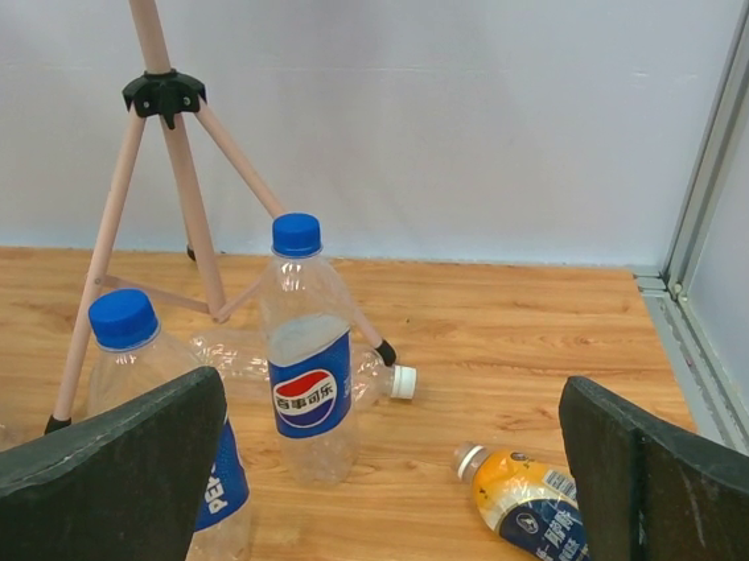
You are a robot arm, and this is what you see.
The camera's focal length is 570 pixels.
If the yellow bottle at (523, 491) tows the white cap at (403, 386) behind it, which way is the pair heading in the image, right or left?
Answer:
right
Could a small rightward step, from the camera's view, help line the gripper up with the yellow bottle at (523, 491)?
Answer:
yes
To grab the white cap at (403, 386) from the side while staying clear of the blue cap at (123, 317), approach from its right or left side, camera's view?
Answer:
right
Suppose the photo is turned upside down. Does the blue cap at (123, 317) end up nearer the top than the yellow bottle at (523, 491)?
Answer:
no
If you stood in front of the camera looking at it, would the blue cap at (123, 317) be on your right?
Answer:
yes
